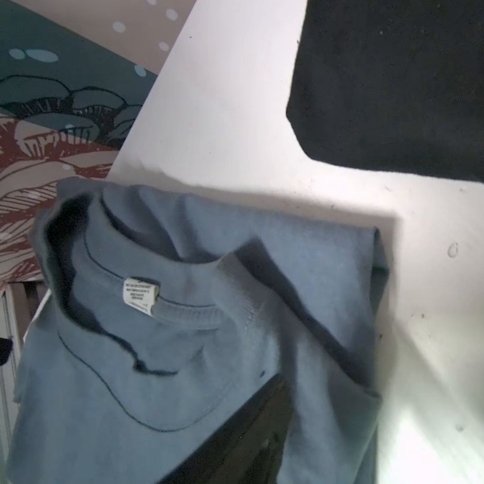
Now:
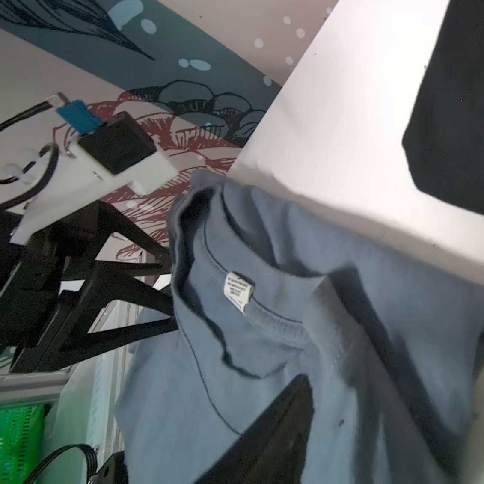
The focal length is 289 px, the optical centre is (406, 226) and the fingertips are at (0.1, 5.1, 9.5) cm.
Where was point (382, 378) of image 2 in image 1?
[296, 327]
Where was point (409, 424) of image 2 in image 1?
[326, 357]
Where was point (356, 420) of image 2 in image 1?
[276, 367]
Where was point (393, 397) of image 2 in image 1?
[309, 340]
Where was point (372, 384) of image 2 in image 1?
[286, 333]
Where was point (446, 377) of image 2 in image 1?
[349, 309]
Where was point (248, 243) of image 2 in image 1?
[144, 244]
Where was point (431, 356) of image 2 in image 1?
[335, 295]
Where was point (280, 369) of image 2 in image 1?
[198, 354]
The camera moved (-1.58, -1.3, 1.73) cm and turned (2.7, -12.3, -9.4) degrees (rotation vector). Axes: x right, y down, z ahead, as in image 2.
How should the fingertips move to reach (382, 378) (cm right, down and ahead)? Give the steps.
Match in image 1: (296, 327)
Lens distortion: small
Corrected for the turn = (296, 327) rotated by (-2.7, 12.3, 9.4) degrees = (346, 322)
Disparity in y = 322 - 378 = -56 px
Pixels from centre = 322 - 226 = 96 px
Depth = (focal length · move down - pixels from centre · move ahead) / disparity = (289 · (-1.3) - 96 · 1.73) / (-56) = (-375.7 - 166.08) / (-56) = -541.78 / (-56) = 9.7 cm
Right of the camera ≈ -0.8 cm
Down from the camera ≈ 4.8 cm
Offset = (right, down, depth) - fingertips = (-0.8, 4.8, 9.7) - (0.1, 5.1, 9.5) = (-0.9, -0.3, 0.2) cm
Between the fingers? yes
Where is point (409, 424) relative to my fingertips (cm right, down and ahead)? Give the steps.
Match in image 1: (326, 357)
Lens distortion: small
Corrected for the turn = (326, 357) rotated by (-2.7, 12.3, 9.4) degrees = (368, 358)
Disparity in y = 358 - 424 = -66 px
Pixels from centre = 358 - 226 = 132 px
Depth = (focal length · move down - pixels from centre · move ahead) / disparity = (289 · (-1.3) - 132 · 1.73) / (-66) = (-375.7 - 228.36) / (-66) = -604.06 / (-66) = 9.2 cm
Right of the camera ≈ 0.1 cm
Down from the camera ≈ 5.9 cm
Offset = (right, down, depth) - fingertips = (0.1, 5.9, 9.2) - (0.1, 5.1, 9.5) = (0.0, 0.8, -0.3) cm
Between the fingers? yes
